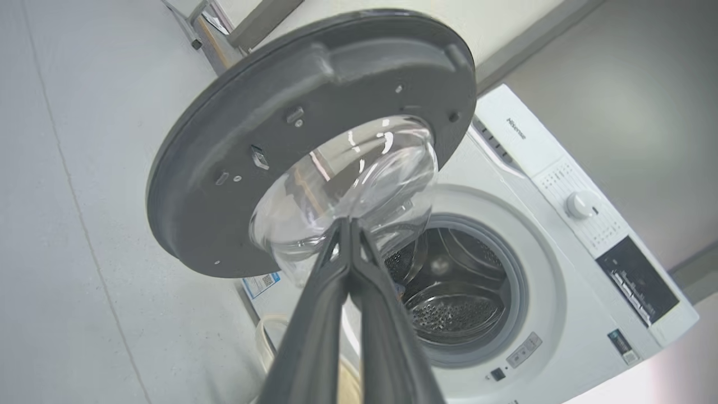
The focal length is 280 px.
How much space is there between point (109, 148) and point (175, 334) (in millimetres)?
523

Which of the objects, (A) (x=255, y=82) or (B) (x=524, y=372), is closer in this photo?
(A) (x=255, y=82)

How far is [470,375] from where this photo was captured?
0.566 meters

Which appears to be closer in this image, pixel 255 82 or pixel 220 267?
pixel 255 82

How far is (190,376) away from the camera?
53.4 cm

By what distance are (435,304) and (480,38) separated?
5.023 ft

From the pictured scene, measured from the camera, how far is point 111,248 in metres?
0.560

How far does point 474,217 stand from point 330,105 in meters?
0.462

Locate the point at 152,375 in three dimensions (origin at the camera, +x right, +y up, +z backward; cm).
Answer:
(-37.3, -32.7, -47.8)

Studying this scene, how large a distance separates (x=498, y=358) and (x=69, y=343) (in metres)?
0.764

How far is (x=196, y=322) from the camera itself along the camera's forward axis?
61.9cm

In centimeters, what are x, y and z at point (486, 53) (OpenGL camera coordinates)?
(70.2, 77.6, -149.2)

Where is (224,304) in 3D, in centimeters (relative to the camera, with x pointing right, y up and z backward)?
(-35.3, -29.0, -72.1)

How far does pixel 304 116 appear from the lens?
0.214m

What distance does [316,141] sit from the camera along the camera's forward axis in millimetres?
232

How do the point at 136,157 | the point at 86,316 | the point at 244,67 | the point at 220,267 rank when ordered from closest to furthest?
the point at 244,67
the point at 220,267
the point at 86,316
the point at 136,157

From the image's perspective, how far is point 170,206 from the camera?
0.220 meters

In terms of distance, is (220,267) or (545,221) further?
(545,221)

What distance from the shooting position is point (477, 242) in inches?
23.17

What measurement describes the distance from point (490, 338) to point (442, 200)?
298 mm

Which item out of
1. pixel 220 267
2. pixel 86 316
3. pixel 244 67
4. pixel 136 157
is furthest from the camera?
pixel 136 157

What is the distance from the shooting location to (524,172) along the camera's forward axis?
1.767 feet
